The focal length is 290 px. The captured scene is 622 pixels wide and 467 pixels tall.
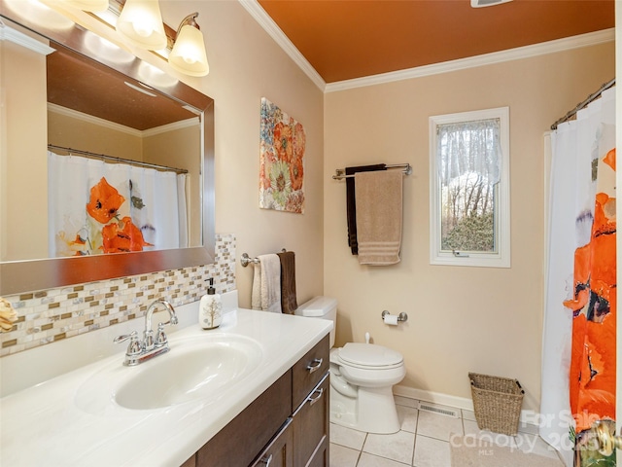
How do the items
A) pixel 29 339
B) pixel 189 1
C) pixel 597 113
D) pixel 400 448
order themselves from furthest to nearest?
1. pixel 400 448
2. pixel 597 113
3. pixel 189 1
4. pixel 29 339

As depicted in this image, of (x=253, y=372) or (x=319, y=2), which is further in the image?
(x=319, y=2)

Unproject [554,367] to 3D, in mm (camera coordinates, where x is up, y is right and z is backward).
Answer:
(-807, 1471, -1749)

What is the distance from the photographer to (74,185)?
0.82m

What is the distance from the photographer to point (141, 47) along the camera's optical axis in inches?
37.4

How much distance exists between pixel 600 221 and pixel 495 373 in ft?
4.18

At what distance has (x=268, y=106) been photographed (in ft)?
5.49

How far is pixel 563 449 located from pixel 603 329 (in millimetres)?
976

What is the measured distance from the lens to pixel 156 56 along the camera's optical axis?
106 cm

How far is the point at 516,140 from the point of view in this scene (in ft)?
6.56

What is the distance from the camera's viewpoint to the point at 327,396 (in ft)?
4.17

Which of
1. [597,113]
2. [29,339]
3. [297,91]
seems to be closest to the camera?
[29,339]

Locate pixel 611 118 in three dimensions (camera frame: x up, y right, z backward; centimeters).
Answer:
(51, 134, -129)

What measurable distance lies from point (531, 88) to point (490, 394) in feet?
6.73

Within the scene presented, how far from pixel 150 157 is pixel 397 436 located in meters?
2.05

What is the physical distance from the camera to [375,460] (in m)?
1.61

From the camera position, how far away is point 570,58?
6.19ft

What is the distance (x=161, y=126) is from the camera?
110 cm

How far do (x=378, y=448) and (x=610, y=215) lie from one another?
1.67m

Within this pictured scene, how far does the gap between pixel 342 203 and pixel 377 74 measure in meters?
1.06

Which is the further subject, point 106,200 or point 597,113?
point 597,113

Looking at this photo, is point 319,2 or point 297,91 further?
point 297,91

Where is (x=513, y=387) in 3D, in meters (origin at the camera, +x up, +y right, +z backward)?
(-1.05, 1.37, -1.96)
